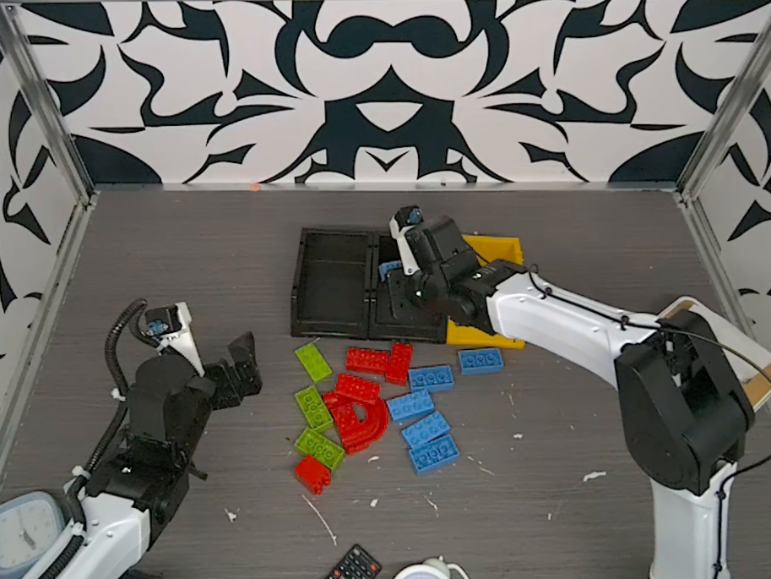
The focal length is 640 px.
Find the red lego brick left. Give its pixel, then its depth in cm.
(366, 360), 97.8 cm
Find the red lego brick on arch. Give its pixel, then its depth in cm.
(350, 385), 93.4 cm
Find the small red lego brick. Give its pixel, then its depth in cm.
(312, 473), 87.5 cm
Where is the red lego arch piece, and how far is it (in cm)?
(361, 415), 93.3 cm
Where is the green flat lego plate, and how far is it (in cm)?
(309, 356), 99.8 cm
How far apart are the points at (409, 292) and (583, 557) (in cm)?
40.8
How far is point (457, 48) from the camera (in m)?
1.063
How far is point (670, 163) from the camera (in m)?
1.261
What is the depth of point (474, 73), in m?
1.090
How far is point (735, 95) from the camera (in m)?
1.112
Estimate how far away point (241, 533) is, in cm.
85.1
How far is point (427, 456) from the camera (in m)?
0.887
